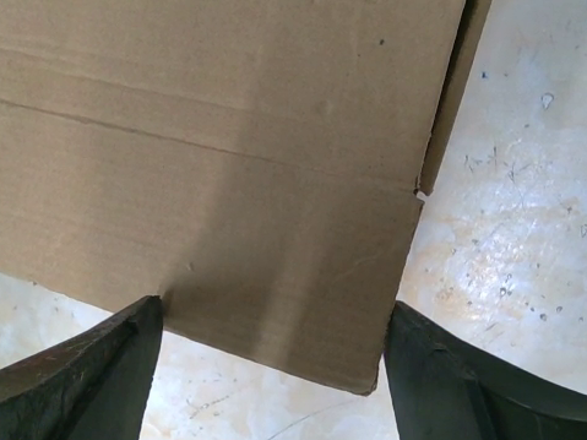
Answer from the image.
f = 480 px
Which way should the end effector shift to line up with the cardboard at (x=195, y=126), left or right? left
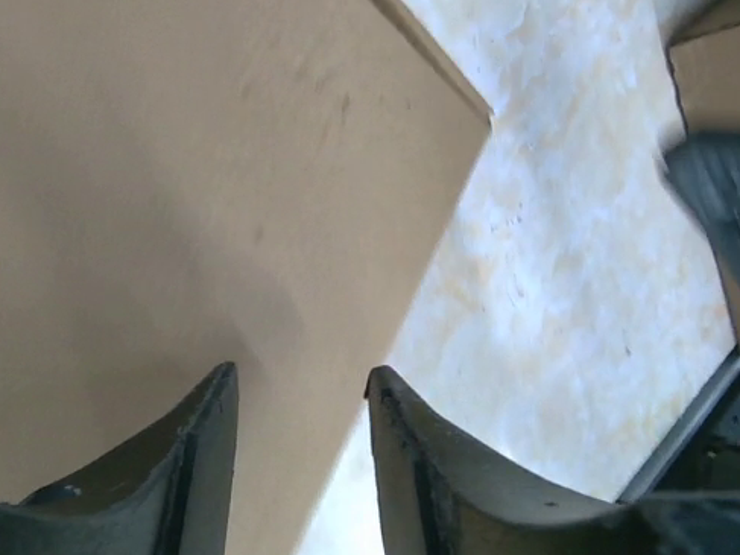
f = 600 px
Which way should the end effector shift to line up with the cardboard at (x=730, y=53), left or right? right
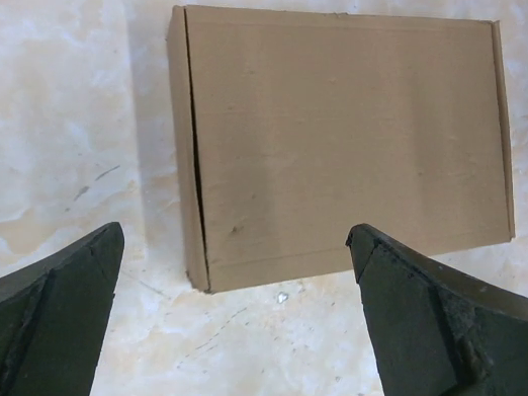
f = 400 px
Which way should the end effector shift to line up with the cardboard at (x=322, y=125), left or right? right
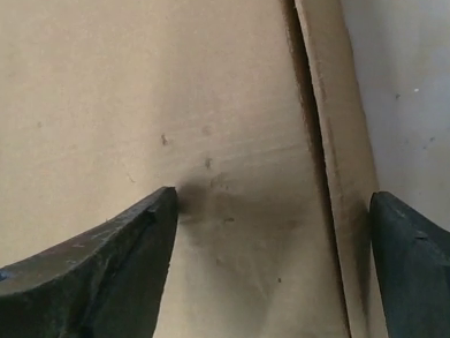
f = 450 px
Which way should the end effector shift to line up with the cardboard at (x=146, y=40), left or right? left
